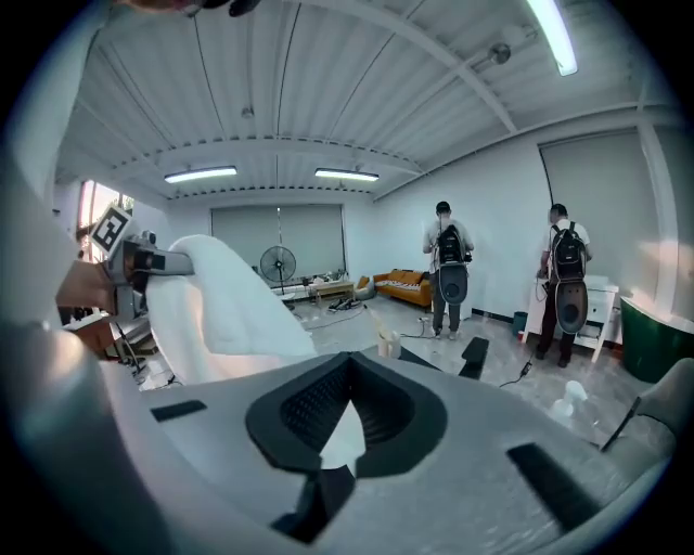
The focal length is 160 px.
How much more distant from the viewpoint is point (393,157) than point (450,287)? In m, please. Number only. 0.98
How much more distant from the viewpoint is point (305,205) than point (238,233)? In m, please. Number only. 0.60
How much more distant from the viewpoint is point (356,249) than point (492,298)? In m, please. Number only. 2.71
